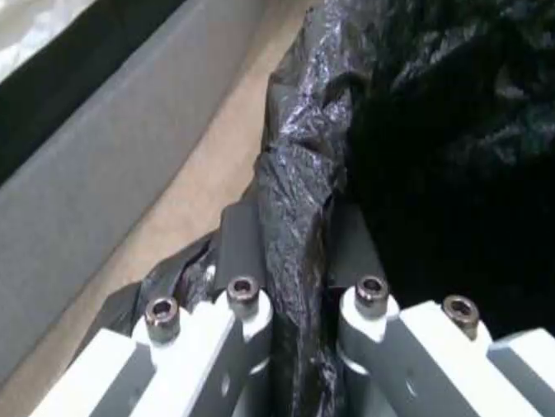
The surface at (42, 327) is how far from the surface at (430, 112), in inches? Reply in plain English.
distance from the surface at (430, 112) to the surface at (42, 327) is roughly 23 inches
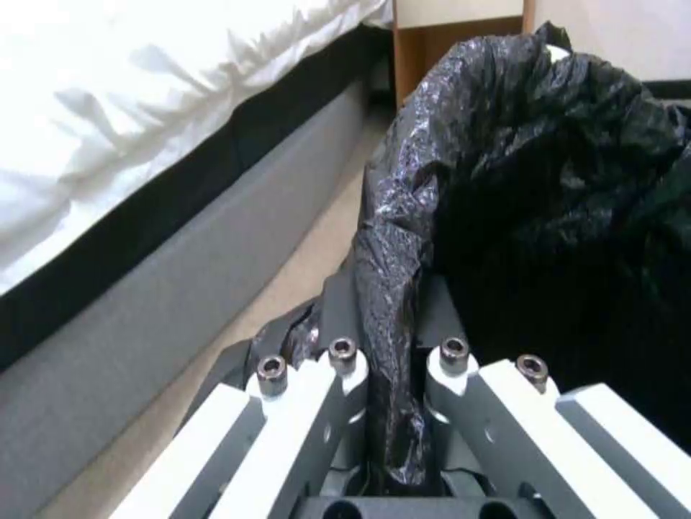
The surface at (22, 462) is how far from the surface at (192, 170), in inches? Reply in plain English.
distance from the surface at (192, 170) to the surface at (22, 462) is roughly 15 inches
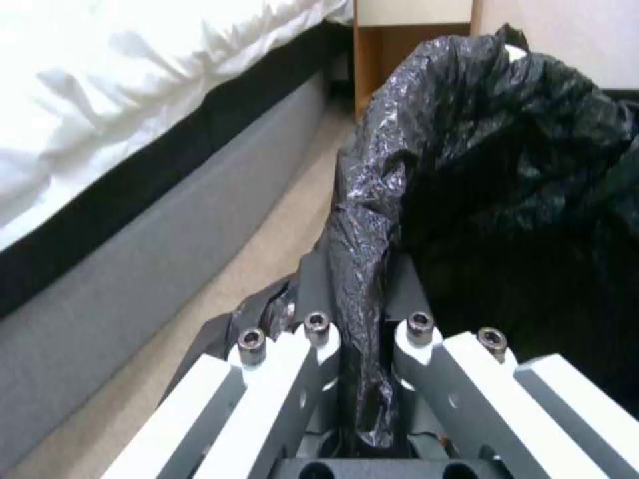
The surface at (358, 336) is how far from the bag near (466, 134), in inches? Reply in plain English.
distance from the bag near (466, 134) to the surface at (358, 336) is roughly 4 inches
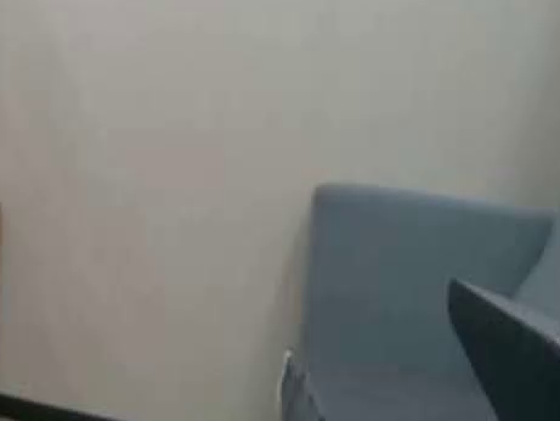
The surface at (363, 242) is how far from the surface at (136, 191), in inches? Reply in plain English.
distance from the surface at (136, 191) to the surface at (363, 242) is roughly 23 inches
